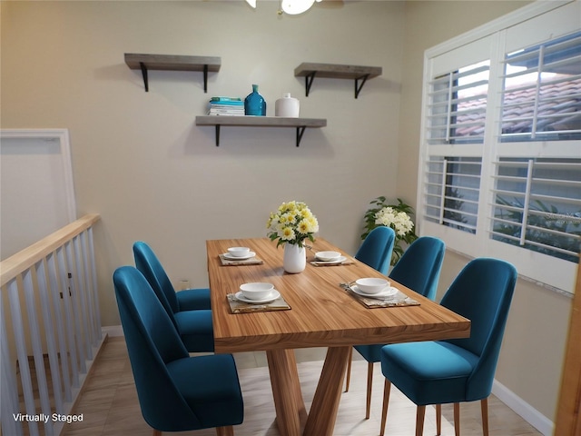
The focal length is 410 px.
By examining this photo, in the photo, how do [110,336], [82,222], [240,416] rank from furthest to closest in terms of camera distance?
[110,336] > [82,222] > [240,416]

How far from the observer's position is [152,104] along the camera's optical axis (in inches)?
134

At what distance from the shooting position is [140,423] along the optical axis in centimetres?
234

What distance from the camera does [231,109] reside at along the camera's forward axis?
3.34 metres

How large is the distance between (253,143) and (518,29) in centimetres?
211

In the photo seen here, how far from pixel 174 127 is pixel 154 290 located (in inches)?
67.0

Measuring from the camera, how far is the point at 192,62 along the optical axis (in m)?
3.18

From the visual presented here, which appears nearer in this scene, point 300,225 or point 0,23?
point 300,225

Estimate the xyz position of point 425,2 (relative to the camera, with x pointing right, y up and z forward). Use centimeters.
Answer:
(111, 177, 338)

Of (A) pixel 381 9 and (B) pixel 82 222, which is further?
(A) pixel 381 9

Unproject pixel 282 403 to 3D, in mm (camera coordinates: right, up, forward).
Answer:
(-36, -873, 1933)

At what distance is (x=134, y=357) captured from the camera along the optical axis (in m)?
1.50

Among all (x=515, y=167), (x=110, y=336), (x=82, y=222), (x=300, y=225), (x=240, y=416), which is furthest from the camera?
(x=110, y=336)

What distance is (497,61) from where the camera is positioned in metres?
2.58

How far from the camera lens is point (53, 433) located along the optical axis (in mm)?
2125

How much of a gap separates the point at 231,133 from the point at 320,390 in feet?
7.70

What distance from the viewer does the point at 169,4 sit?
3330 mm

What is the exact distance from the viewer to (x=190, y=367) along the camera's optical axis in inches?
69.6

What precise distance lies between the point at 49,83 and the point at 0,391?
2526 millimetres

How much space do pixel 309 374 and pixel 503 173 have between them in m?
1.87

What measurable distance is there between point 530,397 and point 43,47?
4.17m

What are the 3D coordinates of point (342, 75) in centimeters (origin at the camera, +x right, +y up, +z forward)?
(46, 126, 364)

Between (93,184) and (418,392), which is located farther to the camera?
(93,184)
